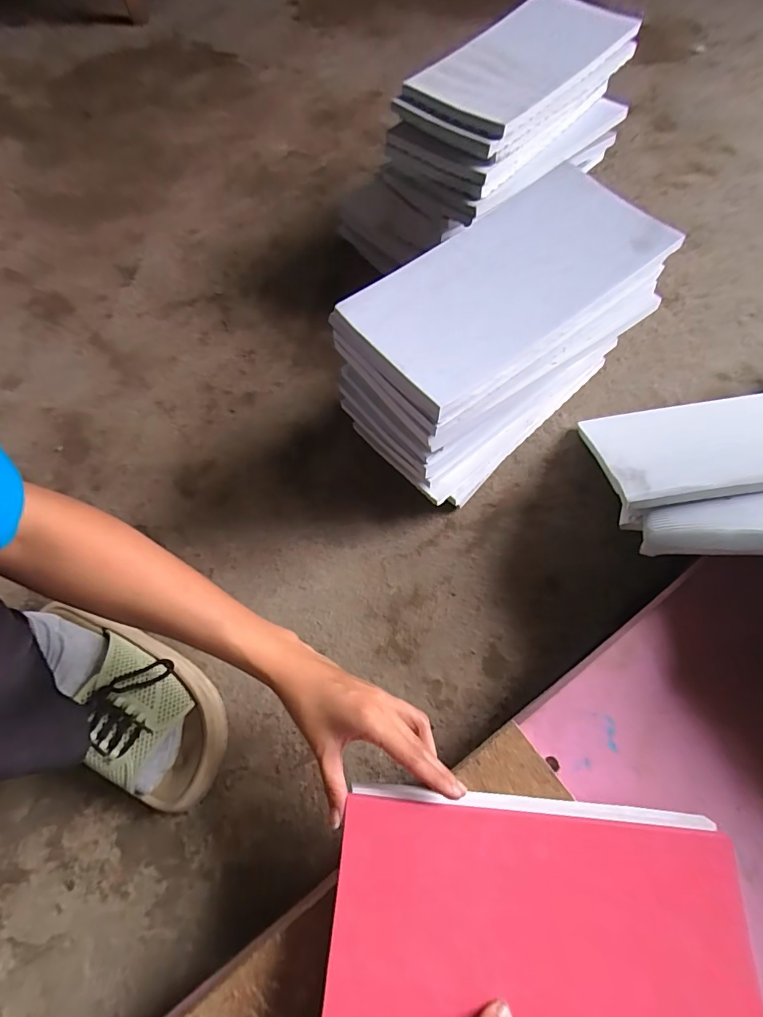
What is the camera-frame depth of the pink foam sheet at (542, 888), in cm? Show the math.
Edges: (334, 905), (744, 905)
Physical size across the view ≈ 27.4 cm
Size in the image = 744 - 334 = 410 px
Focal length ≈ 440 px
Distance from the camera = focal length * physical size / size in the image = 440 * 27.4 / 410 = 29.4 cm
